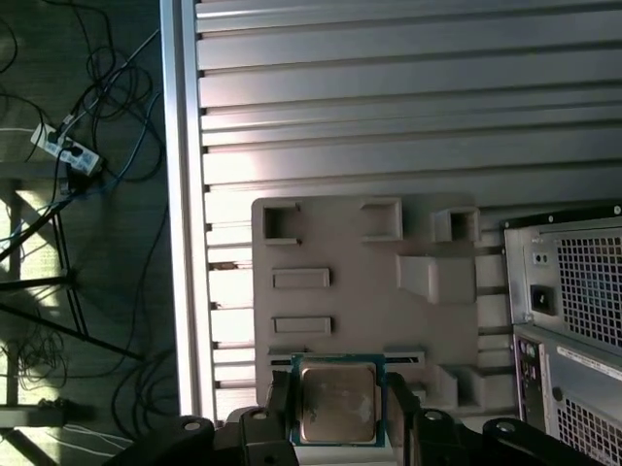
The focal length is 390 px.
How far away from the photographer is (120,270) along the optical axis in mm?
1239

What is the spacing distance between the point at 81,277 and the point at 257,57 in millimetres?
1142

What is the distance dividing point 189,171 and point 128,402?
3.709ft

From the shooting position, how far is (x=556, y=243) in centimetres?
31.2

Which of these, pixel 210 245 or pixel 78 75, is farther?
pixel 78 75

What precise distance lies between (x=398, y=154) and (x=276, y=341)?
8.68 inches

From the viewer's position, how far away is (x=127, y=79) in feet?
4.112

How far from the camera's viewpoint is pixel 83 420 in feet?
4.061

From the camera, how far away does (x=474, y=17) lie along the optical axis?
38.4cm

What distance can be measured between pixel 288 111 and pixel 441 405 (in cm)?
32.2

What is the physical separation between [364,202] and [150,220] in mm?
1064

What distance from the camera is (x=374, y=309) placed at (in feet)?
1.226

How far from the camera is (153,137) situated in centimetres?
124.8

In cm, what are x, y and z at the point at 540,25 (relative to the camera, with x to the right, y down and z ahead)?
(23.1, -21.4, 38.1)

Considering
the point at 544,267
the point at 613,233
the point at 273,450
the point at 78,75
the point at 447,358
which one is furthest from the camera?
the point at 78,75

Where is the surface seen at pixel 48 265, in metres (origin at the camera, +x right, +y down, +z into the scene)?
(-0.862, 0.089, 1.247)

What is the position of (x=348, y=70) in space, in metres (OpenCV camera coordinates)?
(0.038, -0.170, 0.387)

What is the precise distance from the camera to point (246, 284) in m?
0.386

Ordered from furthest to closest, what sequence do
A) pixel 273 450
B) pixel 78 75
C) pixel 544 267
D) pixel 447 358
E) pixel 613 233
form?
pixel 78 75
pixel 447 358
pixel 544 267
pixel 613 233
pixel 273 450

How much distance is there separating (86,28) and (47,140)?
394 mm

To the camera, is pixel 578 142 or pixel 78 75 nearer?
pixel 578 142

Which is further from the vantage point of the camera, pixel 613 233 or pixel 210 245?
pixel 210 245

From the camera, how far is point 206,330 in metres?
0.385
